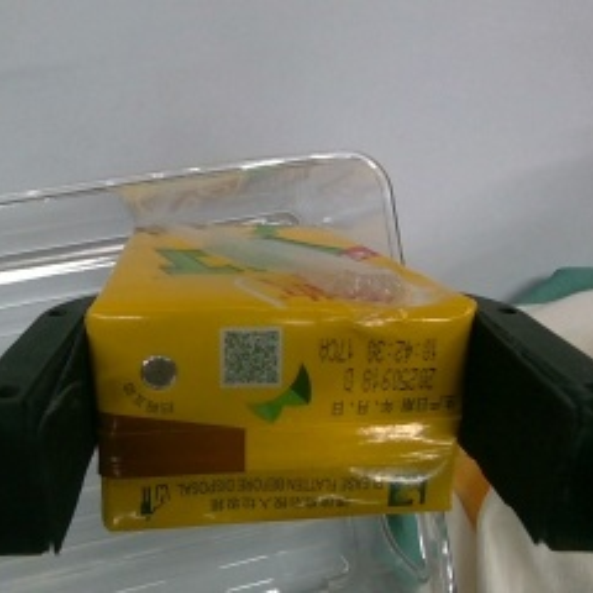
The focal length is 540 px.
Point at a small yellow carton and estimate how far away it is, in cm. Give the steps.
Position in the image: (277, 344)
Endpoints: (98, 381), (463, 359)
Size in pixels = sqrt((463 - 98)**2 + (381 - 359)**2) = 366 px
Real size ~ 5.8 cm
Distance = focal length * real size / size in pixels = 540 * 5.8 / 366 = 8.6 cm
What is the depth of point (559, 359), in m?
0.07
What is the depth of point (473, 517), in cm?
18.0
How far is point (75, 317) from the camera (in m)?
0.09
